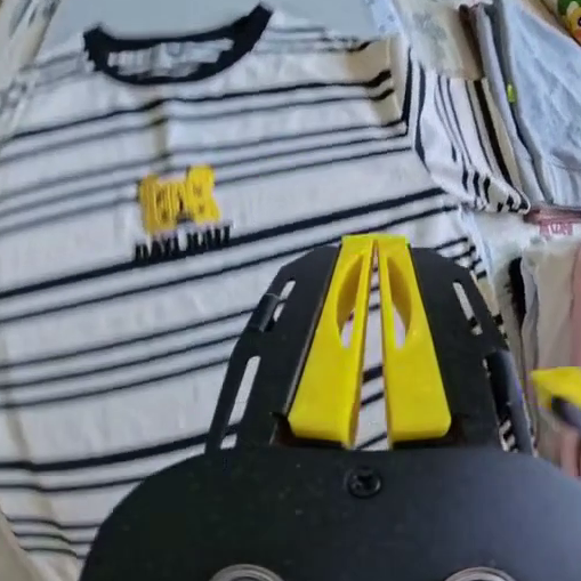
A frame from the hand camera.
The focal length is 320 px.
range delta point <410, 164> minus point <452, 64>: -1.9 inches
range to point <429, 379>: 2.7 inches
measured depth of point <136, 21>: 10.5 inches
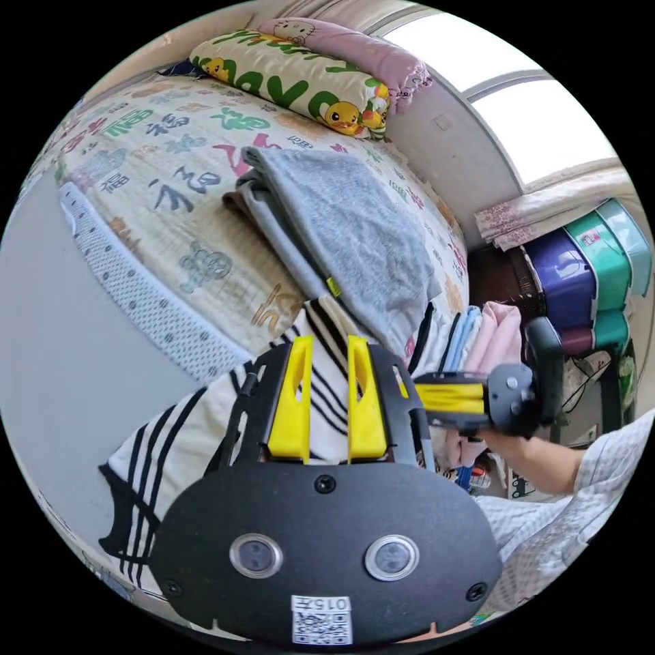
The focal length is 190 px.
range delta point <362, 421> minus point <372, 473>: 0.9 inches
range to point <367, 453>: 2.4 inches
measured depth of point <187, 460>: 5.3 inches
